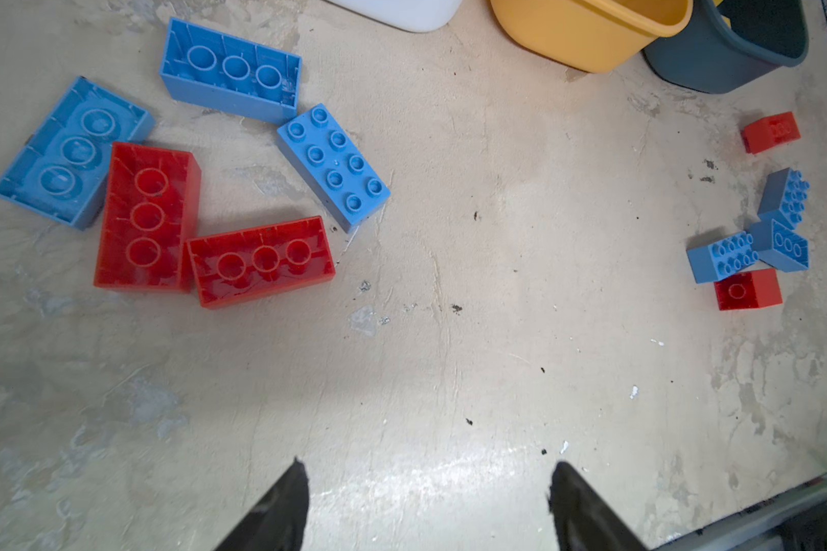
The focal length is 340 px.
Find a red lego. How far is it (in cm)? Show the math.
Pixel: (153, 177)
Edge pixels: (141, 290), (157, 148)
Apparent size = √((157 - 141)² + (290 - 148)²) = 143 px
Physical size ≈ 6.5 cm
Distance from the camera = focal length × physical size / apparent size = 340 × 6.5 / 143 = 15.5 cm
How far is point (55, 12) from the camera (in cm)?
17.8
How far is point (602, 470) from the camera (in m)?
0.26
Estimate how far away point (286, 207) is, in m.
0.20
